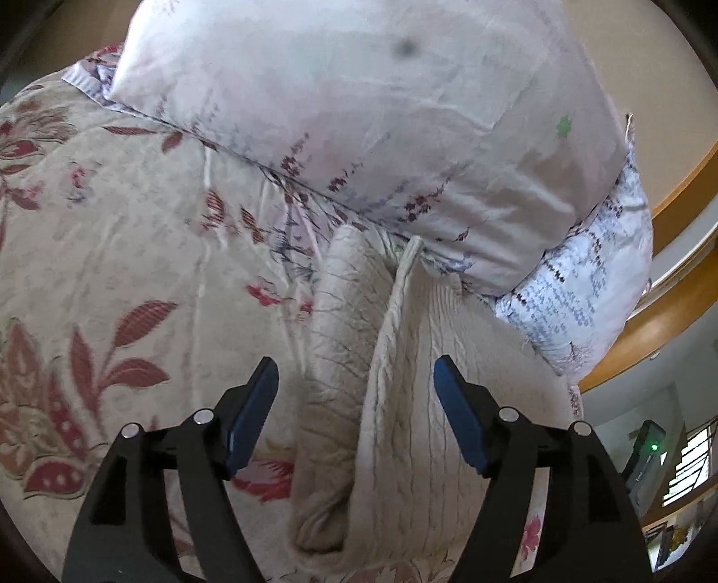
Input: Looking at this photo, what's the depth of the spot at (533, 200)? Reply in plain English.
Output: About 20.6 cm.
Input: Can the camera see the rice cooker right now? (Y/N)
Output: N
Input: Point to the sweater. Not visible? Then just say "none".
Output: (404, 381)
